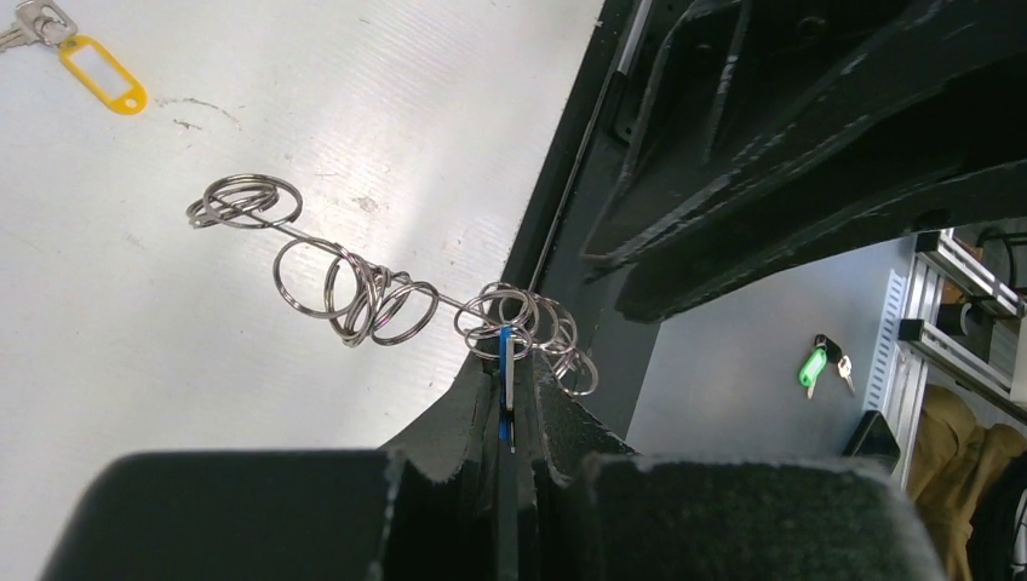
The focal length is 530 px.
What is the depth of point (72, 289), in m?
0.29
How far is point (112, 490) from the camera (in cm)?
3.1
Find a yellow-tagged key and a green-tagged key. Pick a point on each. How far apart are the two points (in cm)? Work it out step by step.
Yellow-tagged key: at (87, 59), depth ≈ 30.1 cm
Green-tagged key: at (814, 363), depth ≈ 58.7 cm
Offset in the image plane ≈ 62.0 cm
Depth offset = 58.7 − 30.1 = 28.6 cm
Total distance = √(offset in the image plane² + depth offset²) = √(62.0² + 28.6²) = 68.3 cm
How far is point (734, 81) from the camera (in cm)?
13.7
